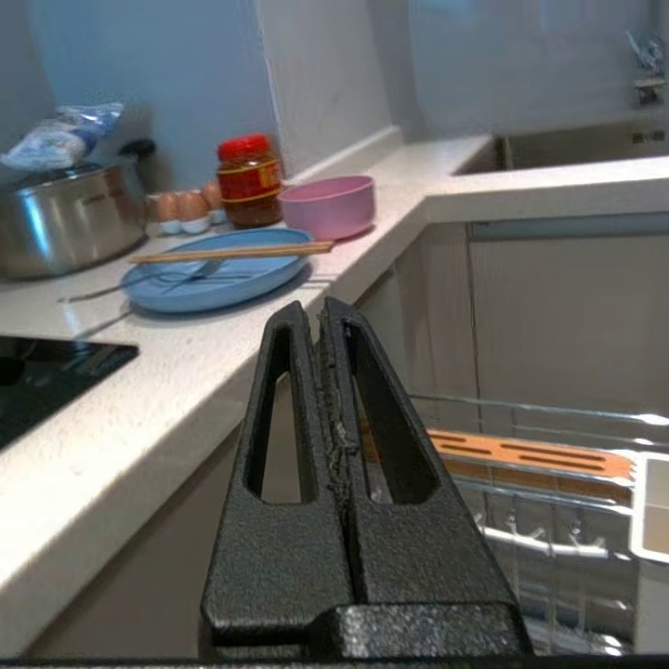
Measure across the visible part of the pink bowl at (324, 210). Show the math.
Actual span ≈ 10.4 cm
Edge pixels: (283, 217), (374, 202)
Apparent span = √((374 − 283)² + (217 − 202)²) = 92 px
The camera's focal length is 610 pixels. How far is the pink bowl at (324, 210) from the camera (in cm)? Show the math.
Depth = focal length × actual span ÷ apparent span = 610 × 10.4 ÷ 92 = 69.0 cm
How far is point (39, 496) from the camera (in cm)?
34.8
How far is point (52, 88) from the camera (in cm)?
98.4
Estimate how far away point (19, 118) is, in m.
0.937
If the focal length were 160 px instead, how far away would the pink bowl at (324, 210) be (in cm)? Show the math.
Depth = focal length × actual span ÷ apparent span = 160 × 10.4 ÷ 92 = 18.1 cm
